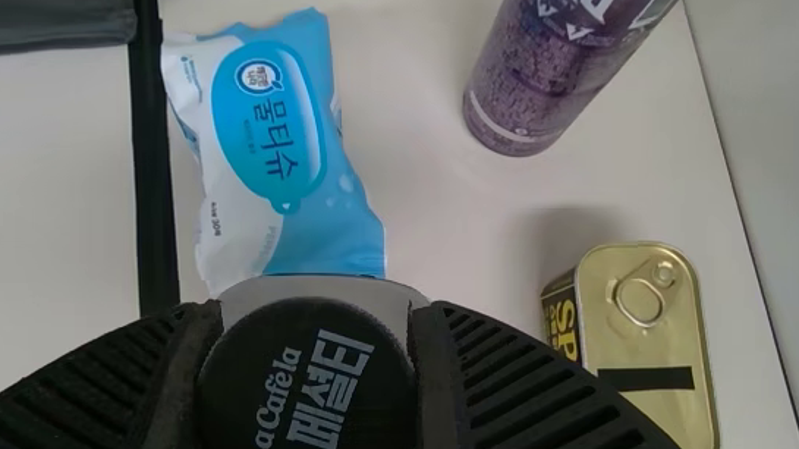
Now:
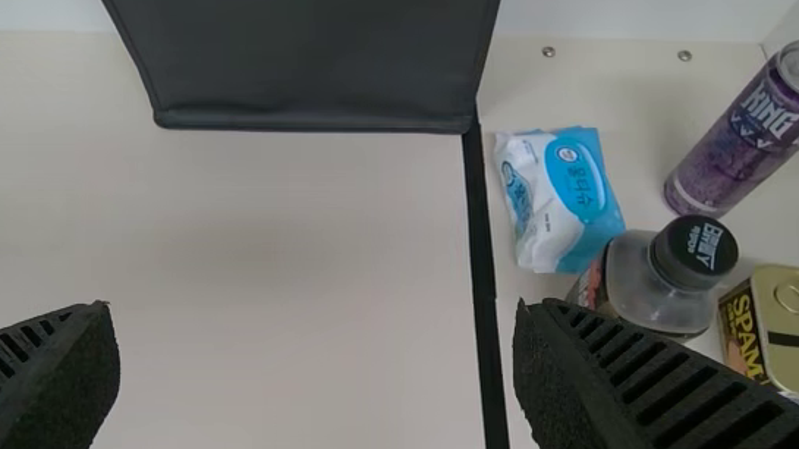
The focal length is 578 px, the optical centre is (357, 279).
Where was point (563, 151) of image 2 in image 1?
[251, 71]
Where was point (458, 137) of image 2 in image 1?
[121, 47]
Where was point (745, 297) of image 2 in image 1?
[569, 303]
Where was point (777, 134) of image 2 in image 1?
[597, 12]
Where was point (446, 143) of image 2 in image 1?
[105, 58]
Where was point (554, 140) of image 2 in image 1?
[238, 49]
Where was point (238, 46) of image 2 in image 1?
out of view
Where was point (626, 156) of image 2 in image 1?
[406, 50]
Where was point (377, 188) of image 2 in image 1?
out of view
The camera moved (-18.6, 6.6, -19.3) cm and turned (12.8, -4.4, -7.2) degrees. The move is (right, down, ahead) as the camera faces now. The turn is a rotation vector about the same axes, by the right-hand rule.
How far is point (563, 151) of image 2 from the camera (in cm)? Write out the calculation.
Same point in image 1: (251, 71)
Lens distortion: small
With the camera's turn undone = (251, 71) rotated by (-12.8, 4.4, 7.2) degrees = (318, 201)
Parallax in x = 318 - 563 = -245 px
Pixels from centre = 318 - 357 = -39 px
Depth = (focal length * move right - pixels from centre * move ahead) / parallax = (578 * (-18.6) - (-39) * (-19.3)) / (-245) = (-10750.8 - 752.7) / (-245) = -11503.5 / (-245) = 47.0 cm
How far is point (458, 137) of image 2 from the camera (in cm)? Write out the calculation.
Same point in image 1: (121, 47)
Lens distortion: small
With the camera's turn undone = (121, 47) rotated by (-12.8, 4.4, 7.2) degrees = (205, 168)
Parallax in x = 205 - 458 = -253 px
Pixels from centre = 205 - 357 = -152 px
Depth = (focal length * move right - pixels from centre * move ahead) / parallax = (578 * (-18.6) - (-152) * (-19.3)) / (-253) = (-10750.8 - 2933.6) / (-253) = -13684.4 / (-253) = 54.1 cm
